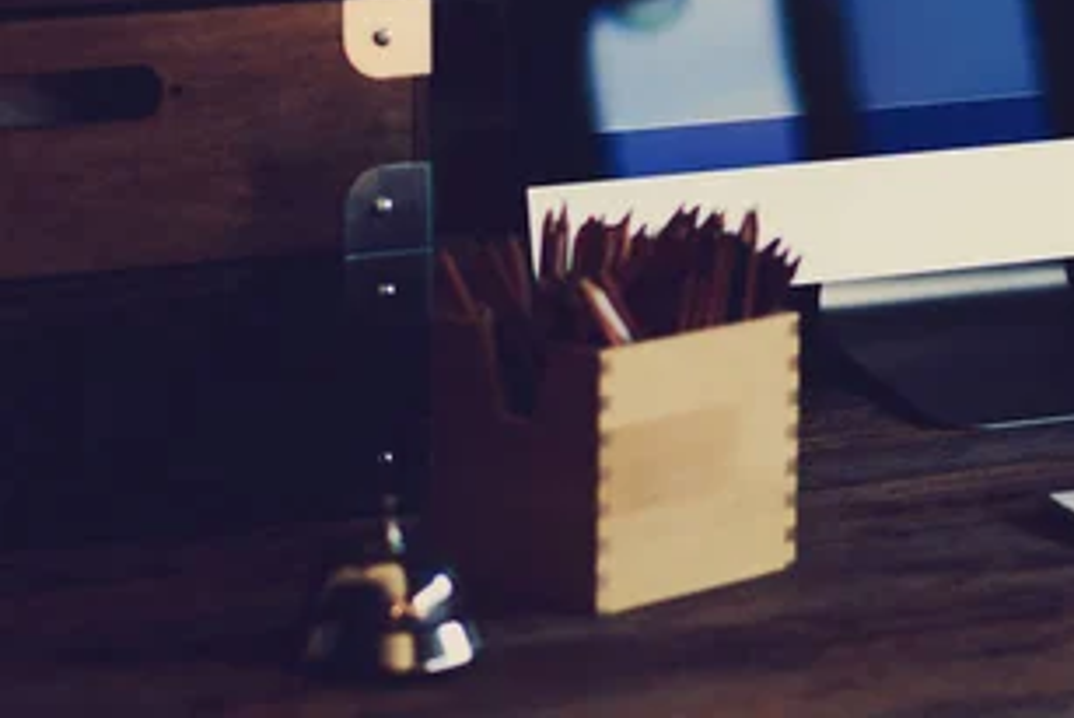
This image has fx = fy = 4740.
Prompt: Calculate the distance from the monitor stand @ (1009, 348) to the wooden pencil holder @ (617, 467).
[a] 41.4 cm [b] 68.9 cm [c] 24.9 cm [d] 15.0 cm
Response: a

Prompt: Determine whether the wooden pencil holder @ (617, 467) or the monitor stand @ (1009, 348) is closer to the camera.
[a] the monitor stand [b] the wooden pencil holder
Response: b

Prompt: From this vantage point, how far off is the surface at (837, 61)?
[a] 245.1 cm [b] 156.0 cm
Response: a

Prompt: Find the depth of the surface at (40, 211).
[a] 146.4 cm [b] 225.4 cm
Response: b

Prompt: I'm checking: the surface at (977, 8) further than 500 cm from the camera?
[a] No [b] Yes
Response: a

